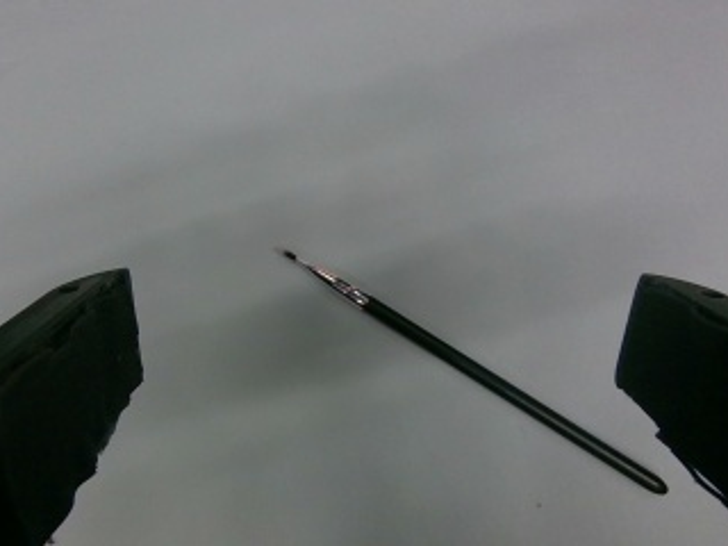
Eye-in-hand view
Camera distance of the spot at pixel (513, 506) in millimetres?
The spot at pixel (513, 506) sits about 169 mm away.
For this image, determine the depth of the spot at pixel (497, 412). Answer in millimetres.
I'd say 173 mm.
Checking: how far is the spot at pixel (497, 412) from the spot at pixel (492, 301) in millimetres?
Around 38 mm.
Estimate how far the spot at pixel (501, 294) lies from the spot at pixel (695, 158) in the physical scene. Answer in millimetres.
I get 85 mm.
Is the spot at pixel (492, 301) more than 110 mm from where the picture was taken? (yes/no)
Yes
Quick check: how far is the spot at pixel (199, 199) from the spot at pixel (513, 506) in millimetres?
157 mm
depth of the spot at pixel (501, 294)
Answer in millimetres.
I'd estimate 178 mm.
